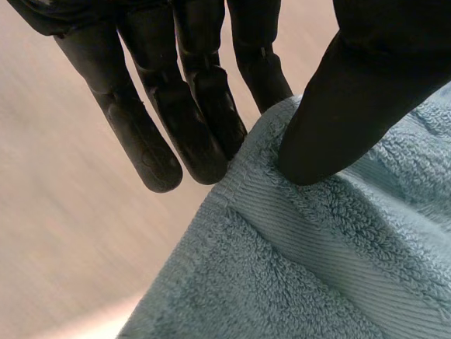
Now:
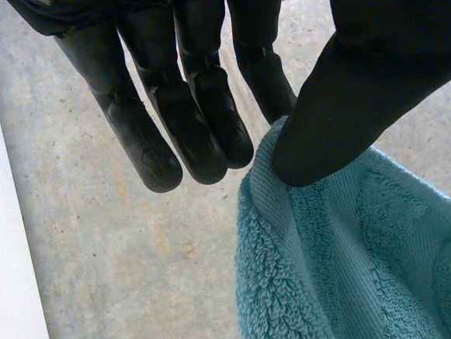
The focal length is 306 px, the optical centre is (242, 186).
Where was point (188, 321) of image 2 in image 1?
[19, 189]
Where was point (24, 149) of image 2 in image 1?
out of view
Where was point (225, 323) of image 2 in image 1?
[69, 193]
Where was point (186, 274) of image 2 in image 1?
[16, 133]
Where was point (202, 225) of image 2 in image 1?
[40, 76]
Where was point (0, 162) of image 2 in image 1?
out of view
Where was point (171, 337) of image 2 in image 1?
out of view
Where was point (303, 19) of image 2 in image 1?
out of view
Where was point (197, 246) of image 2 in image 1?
[33, 102]
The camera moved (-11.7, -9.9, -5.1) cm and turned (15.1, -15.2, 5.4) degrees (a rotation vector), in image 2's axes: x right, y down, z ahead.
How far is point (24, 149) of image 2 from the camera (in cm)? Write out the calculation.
Same point in image 1: out of view, so can't triangulate
Depth by eye ≈ 70.2 cm
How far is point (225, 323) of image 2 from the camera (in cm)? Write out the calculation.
Same point in image 1: (69, 193)
Lens distortion: small
Without the rotation = (69, 193) rotated by (-15.1, 15.2, -5.4) degrees = (164, 283)
Disparity in x = 164 − 225 = -61 px
Pixels from centre = 164 − 242 = -78 px
Depth = (focal length × move right − pixels from centre × move ahead) ÷ disparity = (306 × (-11.7) − (-78) × (-5.1)) ÷ (-61) = (-3580.2 − 397.8) ÷ (-61) = -3978 ÷ (-61) = 65.2 cm
